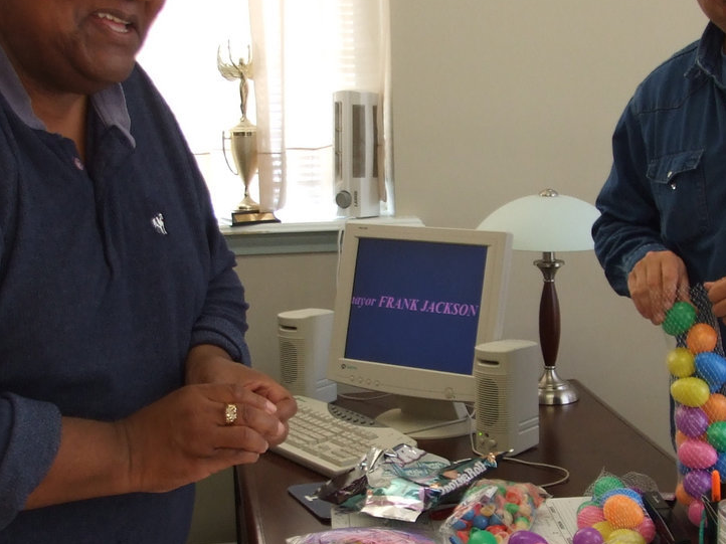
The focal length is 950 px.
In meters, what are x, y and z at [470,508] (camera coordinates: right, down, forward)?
(0.15, 0.34, 1.38)

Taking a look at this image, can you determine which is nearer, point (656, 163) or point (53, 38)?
point (53, 38)

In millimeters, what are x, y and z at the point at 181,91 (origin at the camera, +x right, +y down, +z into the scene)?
(-513, -512, 2694)

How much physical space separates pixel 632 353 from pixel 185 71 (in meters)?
1.50

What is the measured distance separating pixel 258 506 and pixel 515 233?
930mm

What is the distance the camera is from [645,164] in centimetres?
171

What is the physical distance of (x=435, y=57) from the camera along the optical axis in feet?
8.44

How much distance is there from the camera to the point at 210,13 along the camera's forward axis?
2.69 metres

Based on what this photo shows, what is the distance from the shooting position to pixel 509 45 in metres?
2.59

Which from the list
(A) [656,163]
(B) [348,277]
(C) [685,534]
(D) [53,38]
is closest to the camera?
(D) [53,38]

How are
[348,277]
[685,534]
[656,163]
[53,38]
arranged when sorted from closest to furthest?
[53,38] < [685,534] < [656,163] < [348,277]

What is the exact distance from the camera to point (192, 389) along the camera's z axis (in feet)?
3.46

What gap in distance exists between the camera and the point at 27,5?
1.01m

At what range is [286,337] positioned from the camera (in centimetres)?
222

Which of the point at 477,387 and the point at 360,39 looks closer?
the point at 477,387

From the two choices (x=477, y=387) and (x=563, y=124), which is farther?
(x=563, y=124)

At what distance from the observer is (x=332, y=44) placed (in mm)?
2719

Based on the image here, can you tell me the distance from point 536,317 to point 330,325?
718 millimetres

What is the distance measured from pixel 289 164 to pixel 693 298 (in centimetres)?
157

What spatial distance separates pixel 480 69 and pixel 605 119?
379mm

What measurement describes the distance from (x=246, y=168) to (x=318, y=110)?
290 mm

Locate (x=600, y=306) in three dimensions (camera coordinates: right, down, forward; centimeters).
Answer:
(67, 10, 269)

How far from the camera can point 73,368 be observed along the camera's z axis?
1.05 metres
